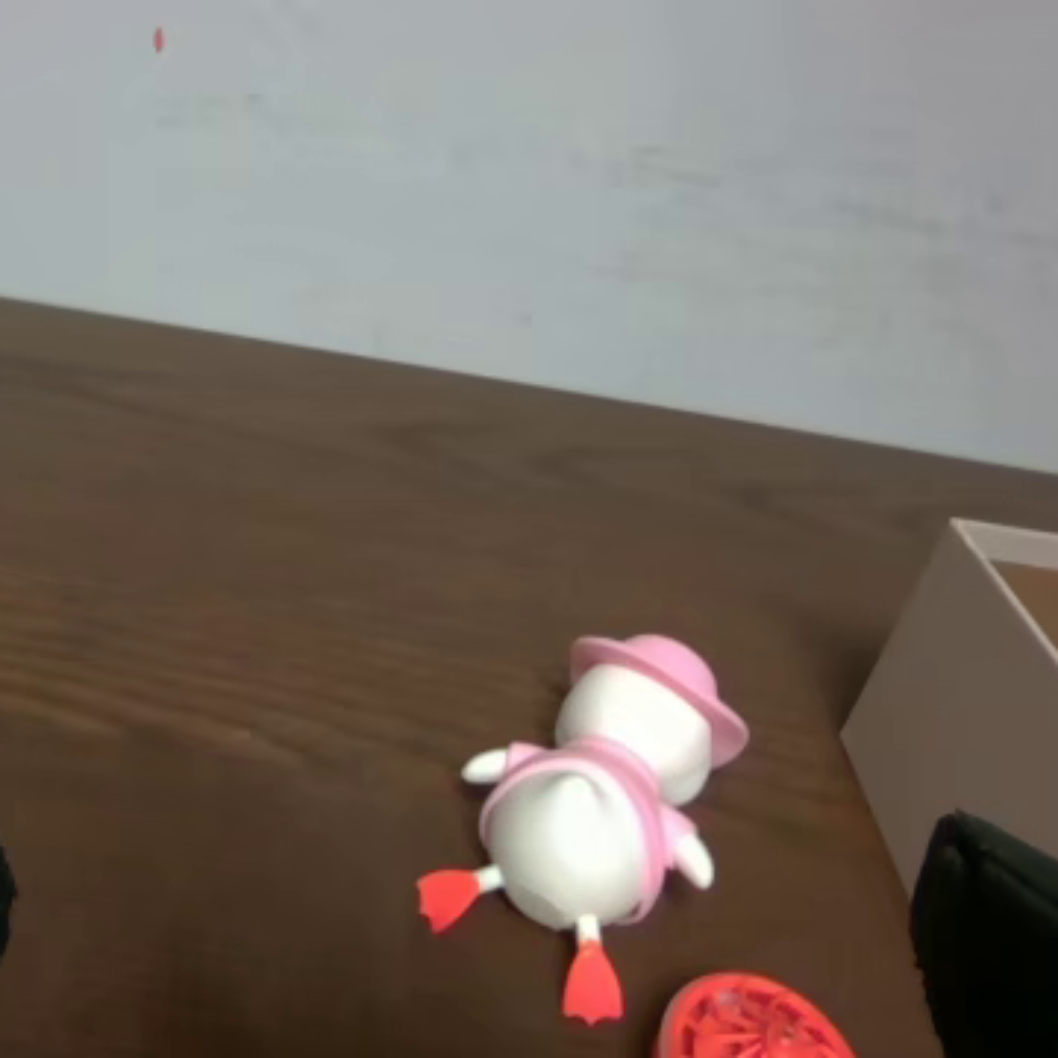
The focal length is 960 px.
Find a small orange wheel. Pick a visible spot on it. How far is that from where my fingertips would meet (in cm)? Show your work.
Where the fingertips would meet: pixel (434, 868), depth: about 9.5 cm
Small orange wheel: pixel (742, 1015), depth: about 24.3 cm
Forward = object depth - fingertip depth = 24.3 - 9.5 = 14.8 cm
Right of the fingertips: about 7.7 cm
Down from the fingertips: about 9.0 cm
Distance = sqrt(forward^2 + right^2 + down^2) = sqrt(14.8^2 + 7.7^2 + 9.0^2) = 19.0 cm
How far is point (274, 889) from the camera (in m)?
0.281
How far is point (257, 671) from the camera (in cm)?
35.7
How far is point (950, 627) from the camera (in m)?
0.312
